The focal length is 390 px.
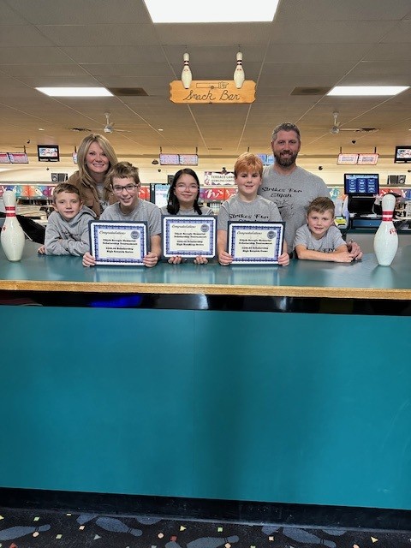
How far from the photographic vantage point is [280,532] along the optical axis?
63.3 inches

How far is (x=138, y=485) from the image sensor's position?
1.67 metres

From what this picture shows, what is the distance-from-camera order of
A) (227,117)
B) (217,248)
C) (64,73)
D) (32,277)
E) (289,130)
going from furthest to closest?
(227,117) → (64,73) → (289,130) → (217,248) → (32,277)

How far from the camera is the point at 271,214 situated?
6.67 feet

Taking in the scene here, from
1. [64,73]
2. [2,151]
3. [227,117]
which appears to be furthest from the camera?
[2,151]

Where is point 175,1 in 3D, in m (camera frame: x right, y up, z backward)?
(-0.23, 2.09, -2.98)

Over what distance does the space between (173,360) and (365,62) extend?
430cm

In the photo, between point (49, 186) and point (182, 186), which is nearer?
point (182, 186)

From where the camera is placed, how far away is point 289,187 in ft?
7.89

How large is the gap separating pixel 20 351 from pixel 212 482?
97cm

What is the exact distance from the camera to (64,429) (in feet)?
5.40

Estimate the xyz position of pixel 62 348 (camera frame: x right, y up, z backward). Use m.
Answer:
(-0.57, -0.30, -1.56)

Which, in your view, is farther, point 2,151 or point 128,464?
point 2,151

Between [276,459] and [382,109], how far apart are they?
680 cm

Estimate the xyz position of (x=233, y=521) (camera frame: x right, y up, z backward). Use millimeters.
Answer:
(118, -1049, -1654)

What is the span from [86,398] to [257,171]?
52.3 inches

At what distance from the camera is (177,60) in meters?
4.27

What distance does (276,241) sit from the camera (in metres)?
1.71

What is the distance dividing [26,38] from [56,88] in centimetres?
191

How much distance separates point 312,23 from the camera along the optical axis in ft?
11.0

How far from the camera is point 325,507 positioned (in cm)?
163

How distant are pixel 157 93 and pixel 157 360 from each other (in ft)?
16.8
